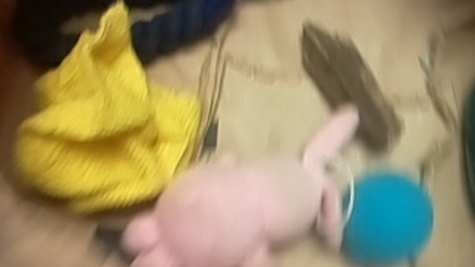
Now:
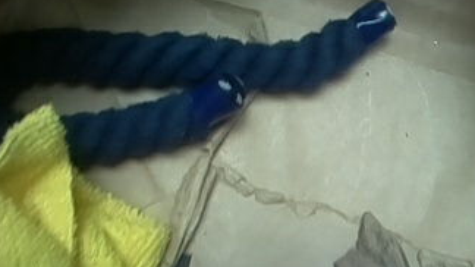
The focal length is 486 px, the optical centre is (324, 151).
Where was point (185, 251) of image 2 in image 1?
[213, 119]
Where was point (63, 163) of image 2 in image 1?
[130, 48]
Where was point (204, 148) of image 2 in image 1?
[213, 43]
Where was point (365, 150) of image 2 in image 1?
[328, 29]
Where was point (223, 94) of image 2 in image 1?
out of view
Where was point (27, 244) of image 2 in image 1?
[124, 93]
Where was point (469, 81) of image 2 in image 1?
out of view
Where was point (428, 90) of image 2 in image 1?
out of view
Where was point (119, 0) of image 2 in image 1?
out of view
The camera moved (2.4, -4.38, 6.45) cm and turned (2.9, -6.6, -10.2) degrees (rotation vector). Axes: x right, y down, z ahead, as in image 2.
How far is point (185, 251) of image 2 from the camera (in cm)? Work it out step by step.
Match in image 1: (213, 119)
Lens distortion: small
With the camera's turn undone = (213, 119) rotated by (-2.9, 6.6, 10.2) degrees = (276, 130)
Shift in y = 130 - 251 = -121 px
Pixels from centre = 130 - 151 = -21 px
Depth = (focal length * move down - pixels from centre * move ahead) / shift = (486 * (-4.38) - (-21) * 6.45) / (-121) = (-2128.68 - (-135.45)) / (-121) = -1993.23 / (-121) = 16.5 cm
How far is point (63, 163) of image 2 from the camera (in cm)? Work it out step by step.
Match in image 1: (130, 48)
Lens distortion: too large to triangulate
Depth ≈ 12.6 cm
